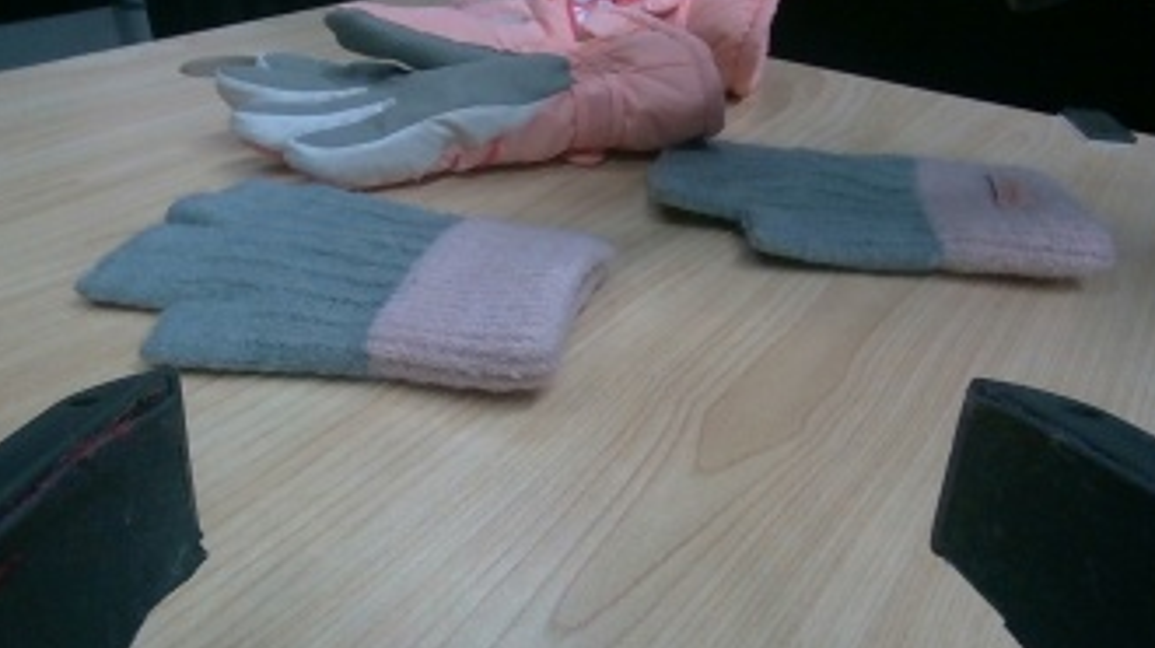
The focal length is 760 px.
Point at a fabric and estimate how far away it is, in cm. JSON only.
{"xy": [855, 211], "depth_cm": 27.9}
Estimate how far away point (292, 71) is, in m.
0.35
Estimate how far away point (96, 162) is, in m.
0.34
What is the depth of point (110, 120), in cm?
38.2
